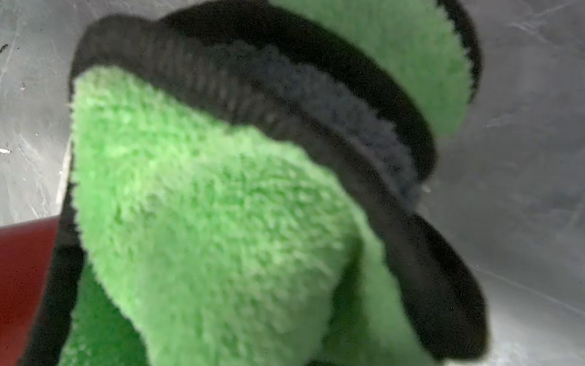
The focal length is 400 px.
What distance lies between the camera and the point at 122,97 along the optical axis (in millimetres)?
62

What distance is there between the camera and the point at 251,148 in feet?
0.203

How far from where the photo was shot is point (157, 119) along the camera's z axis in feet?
0.204

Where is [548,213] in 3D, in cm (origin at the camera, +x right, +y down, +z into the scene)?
(9.9, 0.9, 19.1)

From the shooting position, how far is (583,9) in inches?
7.18

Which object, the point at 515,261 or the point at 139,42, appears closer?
the point at 139,42

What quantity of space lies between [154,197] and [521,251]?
0.568ft

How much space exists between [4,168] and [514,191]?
333mm

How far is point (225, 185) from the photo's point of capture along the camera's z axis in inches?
2.46

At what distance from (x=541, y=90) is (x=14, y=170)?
13.11 inches

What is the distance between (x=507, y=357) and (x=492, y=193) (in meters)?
0.062

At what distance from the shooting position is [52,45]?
0.868 feet

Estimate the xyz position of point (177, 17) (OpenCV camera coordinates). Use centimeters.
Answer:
(-2.2, -3.0, 7.3)

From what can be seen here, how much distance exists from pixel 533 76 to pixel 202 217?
0.571 ft

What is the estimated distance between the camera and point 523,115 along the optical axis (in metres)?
0.191

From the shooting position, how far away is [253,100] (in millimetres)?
61

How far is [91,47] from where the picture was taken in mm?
62

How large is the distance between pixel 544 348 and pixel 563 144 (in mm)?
76

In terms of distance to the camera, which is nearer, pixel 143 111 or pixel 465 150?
pixel 143 111

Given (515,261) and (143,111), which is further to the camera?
(515,261)

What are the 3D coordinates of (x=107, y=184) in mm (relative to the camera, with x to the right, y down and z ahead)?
(-32, 0, 66)
